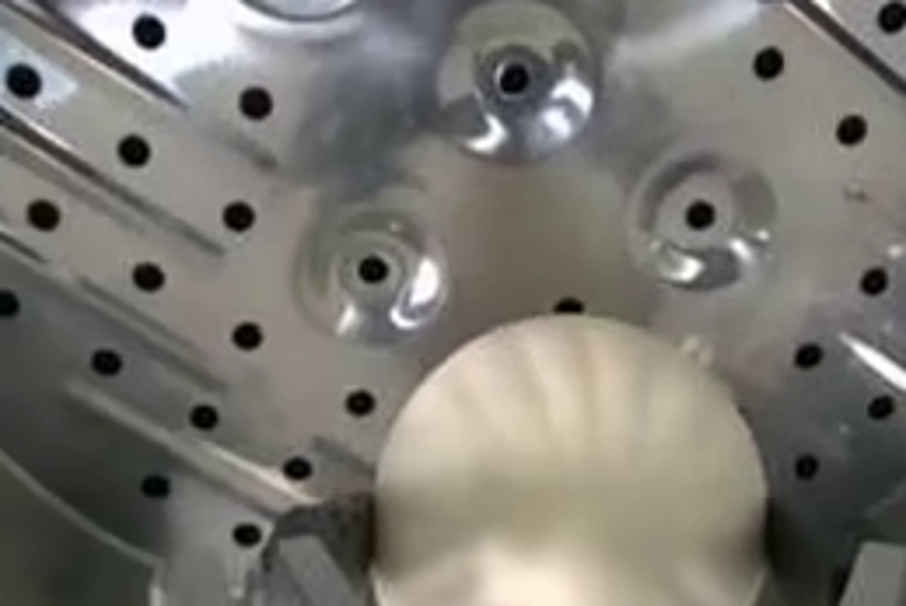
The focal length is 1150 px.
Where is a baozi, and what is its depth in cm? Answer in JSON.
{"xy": [575, 485], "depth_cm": 22.3}
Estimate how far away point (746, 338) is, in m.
0.264
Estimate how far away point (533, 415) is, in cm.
22.6
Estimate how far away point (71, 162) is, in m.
0.236
